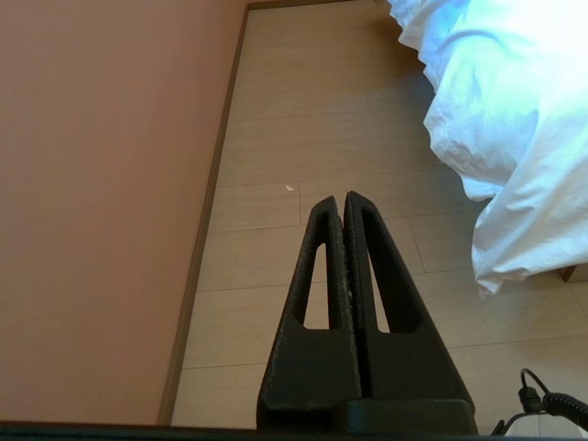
Camera-to-spot at (x=131, y=139) range, in cm?
73.5 cm
Find the distance between the spot at (x=535, y=192) and the camera. In cm, please.
55.2 cm
Estimate how far from the lens the spot at (x=86, y=405) is. In cm, please.
53.8 cm
Between the spot at (x=468, y=238) and the spot at (x=141, y=175), which is at greater depth?
The spot at (x=468, y=238)
How far apart are the spot at (x=141, y=175) and the spot at (x=131, y=139) in real space, point to point, in cm?
6.9 cm
